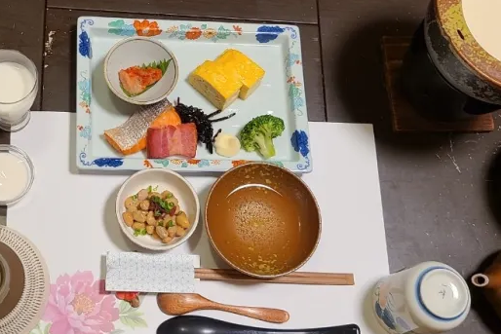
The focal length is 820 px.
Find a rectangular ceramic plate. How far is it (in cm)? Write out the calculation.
Location: (189, 57)
Edges: (78, 89), (302, 89)
Size in the image = 302 - 78 = 224 px
Actual size ≈ 23.0 cm
Depth = focal length × actual size / size in the image = 820 × 23.0 / 224 = 84.2 cm
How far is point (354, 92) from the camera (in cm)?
86.7
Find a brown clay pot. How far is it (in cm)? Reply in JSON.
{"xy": [470, 65], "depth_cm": 74.5}
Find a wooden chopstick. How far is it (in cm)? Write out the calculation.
Location: (277, 279)
Edges: (195, 274), (353, 279)
Size in the image = √((353 - 195)² + (279 - 274)²) = 158 px
Actual size ≈ 15.2 cm
Depth = focal length × actual size / size in the image = 820 × 15.2 / 158 = 78.9 cm
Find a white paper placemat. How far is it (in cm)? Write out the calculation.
Location: (113, 321)
Edges: (8, 222), (385, 260)
Size in the image = √((385 - 8)² + (260 - 222)²) = 379 px
Actual size ≈ 36.4 cm
Depth = focal length × actual size / size in the image = 820 × 36.4 / 379 = 78.8 cm
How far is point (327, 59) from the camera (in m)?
0.88
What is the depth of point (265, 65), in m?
0.86
